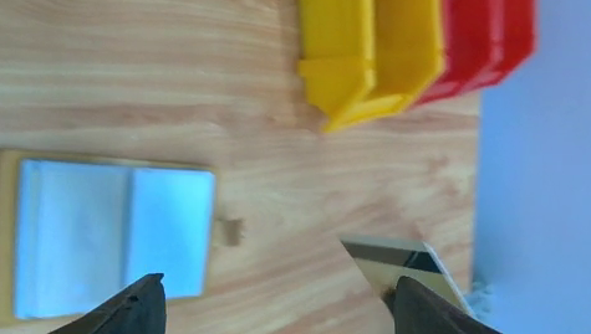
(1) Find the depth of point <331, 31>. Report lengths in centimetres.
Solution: 45.3 cm from the camera.
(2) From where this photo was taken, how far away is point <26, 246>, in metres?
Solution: About 0.305 m from the camera.
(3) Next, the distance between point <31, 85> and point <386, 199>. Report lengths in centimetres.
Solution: approx 39.5 cm
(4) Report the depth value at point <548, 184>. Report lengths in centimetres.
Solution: I'd estimate 77.0 cm.
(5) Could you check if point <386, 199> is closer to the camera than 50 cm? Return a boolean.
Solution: False
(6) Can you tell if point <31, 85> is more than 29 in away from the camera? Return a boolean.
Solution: False
